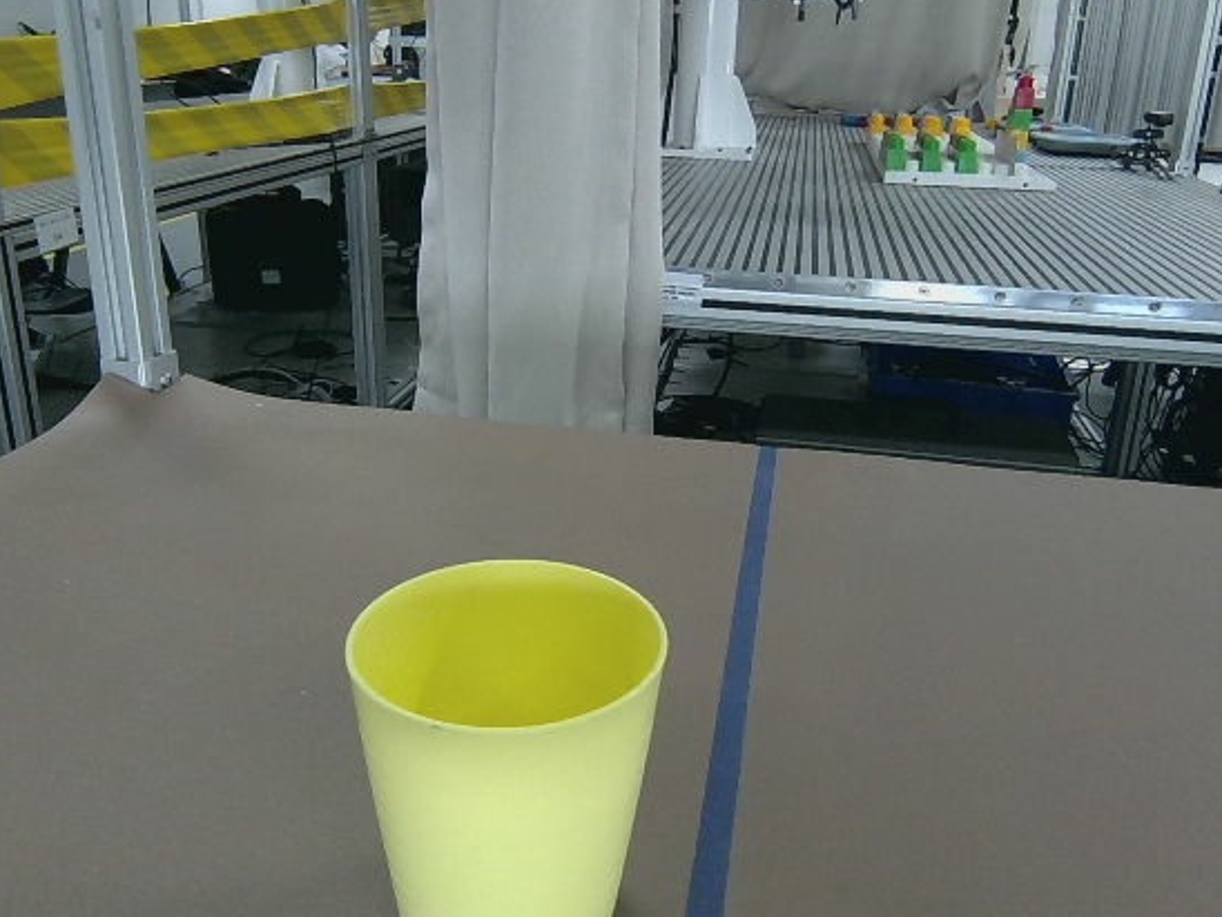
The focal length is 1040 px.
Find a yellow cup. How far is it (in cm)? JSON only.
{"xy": [505, 677], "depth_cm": 29.8}
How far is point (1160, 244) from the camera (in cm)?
143.1
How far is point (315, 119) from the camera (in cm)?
223.9
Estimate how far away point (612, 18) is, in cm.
111.4
